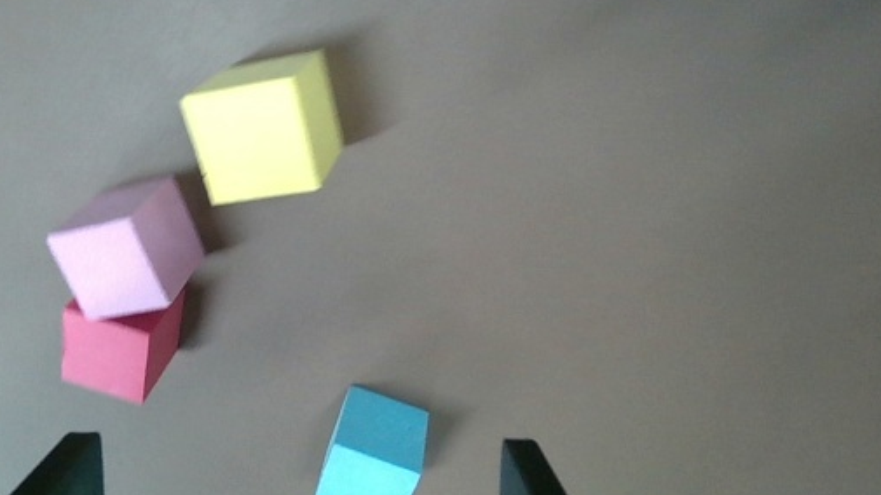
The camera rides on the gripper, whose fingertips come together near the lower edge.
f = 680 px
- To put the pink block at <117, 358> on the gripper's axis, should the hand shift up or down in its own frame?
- Down
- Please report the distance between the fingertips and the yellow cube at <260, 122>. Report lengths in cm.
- 20.9 centimetres
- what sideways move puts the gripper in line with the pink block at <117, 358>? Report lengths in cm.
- 13.7 centimetres left
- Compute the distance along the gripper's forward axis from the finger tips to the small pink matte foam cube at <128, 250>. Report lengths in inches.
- 9.0 inches
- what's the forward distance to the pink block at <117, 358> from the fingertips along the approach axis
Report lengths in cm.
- 26.7 centimetres
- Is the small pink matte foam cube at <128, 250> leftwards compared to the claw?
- Yep
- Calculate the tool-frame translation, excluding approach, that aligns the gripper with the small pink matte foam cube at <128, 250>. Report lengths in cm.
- 11.6 centimetres left / 2.4 centimetres up
